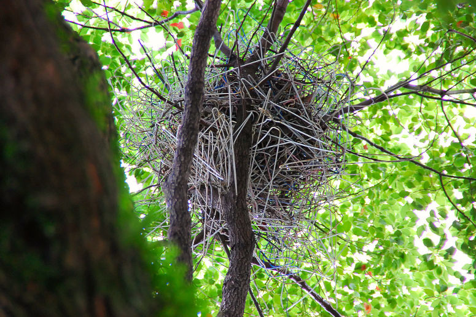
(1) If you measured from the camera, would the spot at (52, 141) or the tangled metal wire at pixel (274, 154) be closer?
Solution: the spot at (52, 141)
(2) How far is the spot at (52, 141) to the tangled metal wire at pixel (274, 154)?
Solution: 83.9 cm
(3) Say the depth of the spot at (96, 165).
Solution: 47.9 cm
